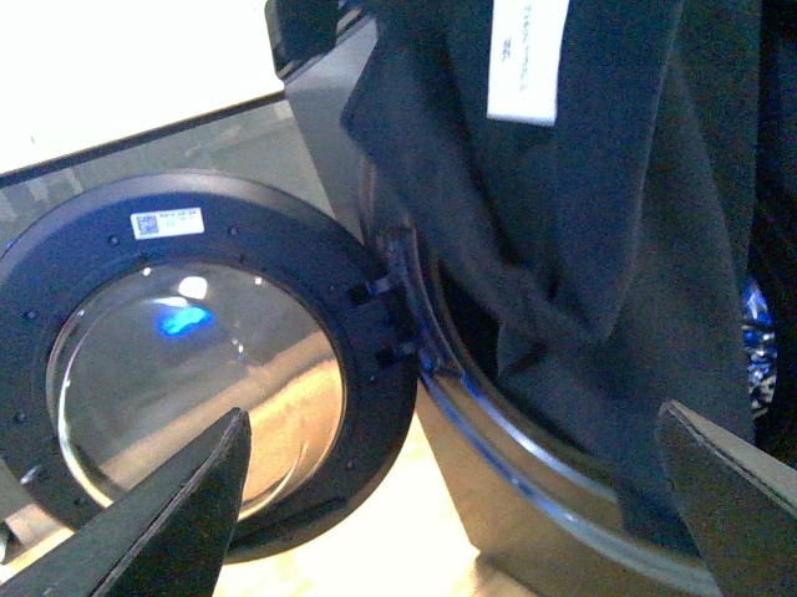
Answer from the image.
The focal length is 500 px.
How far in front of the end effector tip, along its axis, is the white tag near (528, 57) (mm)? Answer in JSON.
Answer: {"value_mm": 107}
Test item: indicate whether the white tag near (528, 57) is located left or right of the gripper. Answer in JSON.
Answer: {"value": "right"}
